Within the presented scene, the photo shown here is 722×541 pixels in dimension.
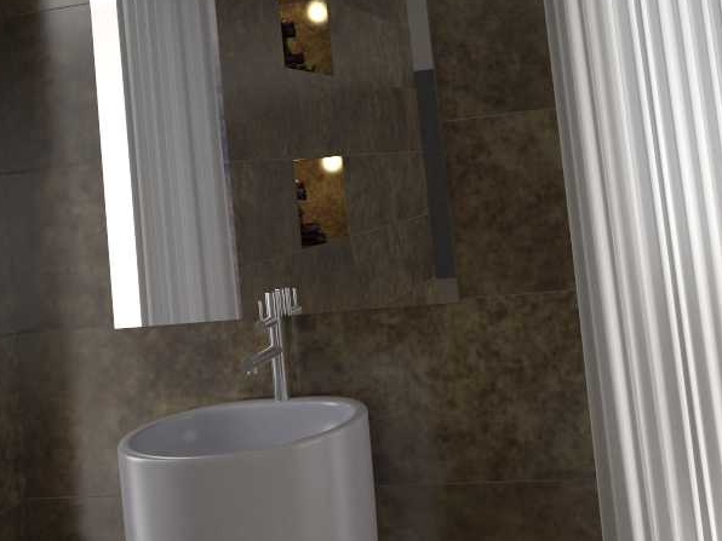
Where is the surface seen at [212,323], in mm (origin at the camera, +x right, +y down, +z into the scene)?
(-313, 106, 2317)

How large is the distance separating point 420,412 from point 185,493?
533 millimetres

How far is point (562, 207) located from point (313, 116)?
55cm

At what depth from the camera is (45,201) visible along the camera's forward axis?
2410 millimetres

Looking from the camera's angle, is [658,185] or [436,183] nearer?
[658,185]

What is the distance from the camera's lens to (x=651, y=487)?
2.03 meters

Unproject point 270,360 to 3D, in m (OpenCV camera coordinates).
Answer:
(-0.18, 0.17, 2.18)

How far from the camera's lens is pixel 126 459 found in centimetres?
195

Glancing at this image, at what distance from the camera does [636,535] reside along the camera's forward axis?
2086mm

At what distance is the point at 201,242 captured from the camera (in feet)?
7.53

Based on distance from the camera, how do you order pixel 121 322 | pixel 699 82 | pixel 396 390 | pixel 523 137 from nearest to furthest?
1. pixel 699 82
2. pixel 523 137
3. pixel 396 390
4. pixel 121 322

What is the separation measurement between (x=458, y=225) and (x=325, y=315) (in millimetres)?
340

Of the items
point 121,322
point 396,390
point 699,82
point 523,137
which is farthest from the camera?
point 121,322

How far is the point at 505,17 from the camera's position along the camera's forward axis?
205 centimetres

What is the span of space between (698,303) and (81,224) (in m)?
1.32

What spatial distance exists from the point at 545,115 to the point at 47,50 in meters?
1.14

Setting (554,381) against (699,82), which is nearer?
(699,82)

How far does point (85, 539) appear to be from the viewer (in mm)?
2464

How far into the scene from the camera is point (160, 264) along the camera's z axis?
233 centimetres

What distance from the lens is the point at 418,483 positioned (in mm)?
2217

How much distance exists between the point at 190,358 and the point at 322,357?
297 millimetres

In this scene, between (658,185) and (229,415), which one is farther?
(229,415)

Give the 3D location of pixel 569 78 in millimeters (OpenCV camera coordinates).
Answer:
(404, -367, 1981)
